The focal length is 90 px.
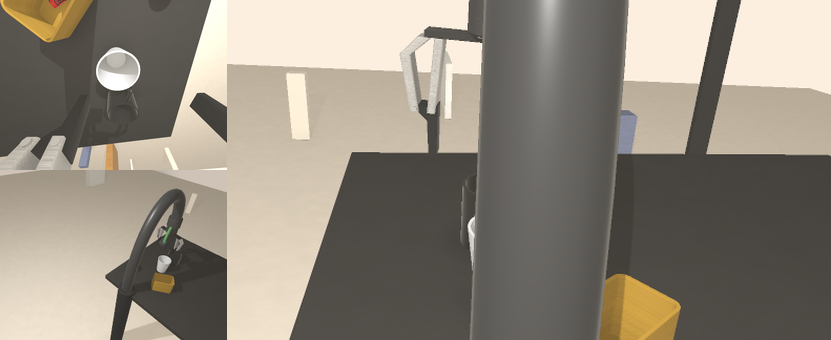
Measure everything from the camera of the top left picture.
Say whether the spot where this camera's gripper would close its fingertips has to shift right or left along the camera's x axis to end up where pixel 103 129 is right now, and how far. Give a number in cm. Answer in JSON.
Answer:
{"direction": "left", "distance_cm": 7.2}

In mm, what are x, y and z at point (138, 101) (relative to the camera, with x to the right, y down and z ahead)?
(90, 58, 313)

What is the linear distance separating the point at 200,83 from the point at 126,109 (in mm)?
1235

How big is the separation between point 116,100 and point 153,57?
14.4 cm

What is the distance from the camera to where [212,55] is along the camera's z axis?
0.861 metres

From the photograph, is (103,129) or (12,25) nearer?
(12,25)

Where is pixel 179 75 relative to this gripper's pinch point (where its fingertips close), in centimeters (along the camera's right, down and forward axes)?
(16.7, -4.2, 17.2)

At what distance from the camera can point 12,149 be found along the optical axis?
50.1cm

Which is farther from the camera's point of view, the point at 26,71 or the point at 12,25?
the point at 26,71

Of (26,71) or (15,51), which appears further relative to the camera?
(26,71)

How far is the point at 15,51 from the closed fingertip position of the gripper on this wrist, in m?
0.307

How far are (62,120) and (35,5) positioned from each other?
359mm

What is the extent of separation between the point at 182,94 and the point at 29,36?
0.453 m

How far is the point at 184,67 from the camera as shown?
0.803ft

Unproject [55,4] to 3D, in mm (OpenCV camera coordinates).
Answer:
(-103, -142, 158)

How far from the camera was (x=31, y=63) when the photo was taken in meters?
0.230

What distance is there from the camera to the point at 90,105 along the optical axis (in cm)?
31.9

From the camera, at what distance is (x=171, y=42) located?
0.210 m

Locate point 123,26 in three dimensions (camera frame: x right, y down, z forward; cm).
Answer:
(2.2, -12.6, 19.0)

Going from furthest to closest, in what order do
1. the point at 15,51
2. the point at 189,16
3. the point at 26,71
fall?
1. the point at 26,71
2. the point at 15,51
3. the point at 189,16

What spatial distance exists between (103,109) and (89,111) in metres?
0.055

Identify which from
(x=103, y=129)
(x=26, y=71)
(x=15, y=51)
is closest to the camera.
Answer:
(x=15, y=51)

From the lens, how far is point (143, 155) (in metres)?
2.236

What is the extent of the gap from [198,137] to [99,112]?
7.966 feet

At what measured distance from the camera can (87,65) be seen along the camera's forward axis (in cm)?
23.7

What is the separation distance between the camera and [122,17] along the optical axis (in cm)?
18.1
